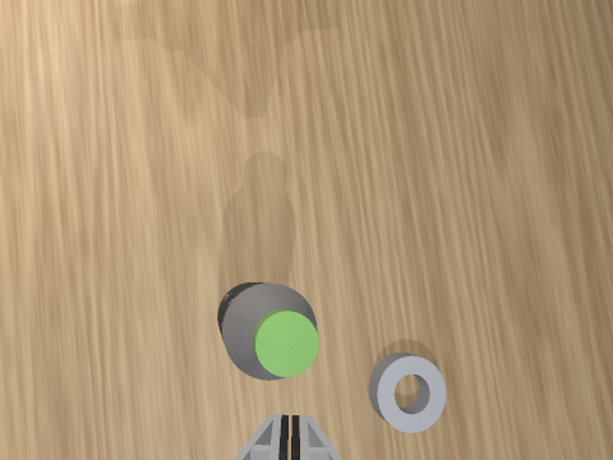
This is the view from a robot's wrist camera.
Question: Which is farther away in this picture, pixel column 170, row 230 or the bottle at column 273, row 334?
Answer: Pixel column 170, row 230

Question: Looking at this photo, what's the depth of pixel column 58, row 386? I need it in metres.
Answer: 0.305 metres

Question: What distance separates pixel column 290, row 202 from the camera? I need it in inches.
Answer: 14.4 inches

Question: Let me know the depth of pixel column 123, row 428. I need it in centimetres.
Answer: 31.3 centimetres

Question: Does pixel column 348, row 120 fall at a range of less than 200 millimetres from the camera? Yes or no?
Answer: No

